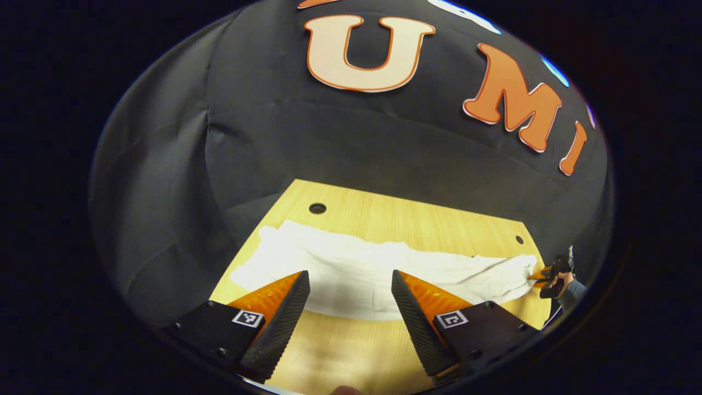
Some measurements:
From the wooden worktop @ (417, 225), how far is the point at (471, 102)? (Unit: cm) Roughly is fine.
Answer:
45
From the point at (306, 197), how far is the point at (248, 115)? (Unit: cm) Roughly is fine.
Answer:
37
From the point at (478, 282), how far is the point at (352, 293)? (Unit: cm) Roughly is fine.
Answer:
34
